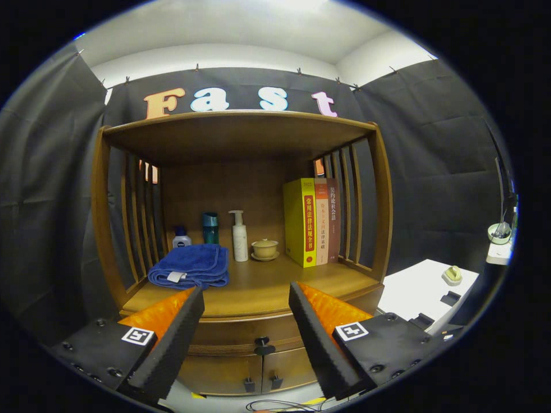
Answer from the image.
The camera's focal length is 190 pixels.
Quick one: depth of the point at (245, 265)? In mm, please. 555 mm.
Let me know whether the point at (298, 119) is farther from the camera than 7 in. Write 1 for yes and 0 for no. 1
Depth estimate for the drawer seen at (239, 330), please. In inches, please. 10.7 in.
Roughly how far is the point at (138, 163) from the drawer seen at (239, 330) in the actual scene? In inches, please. 20.3 in.
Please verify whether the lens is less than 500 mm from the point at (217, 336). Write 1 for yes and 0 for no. 1
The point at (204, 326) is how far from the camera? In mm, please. 253 mm.
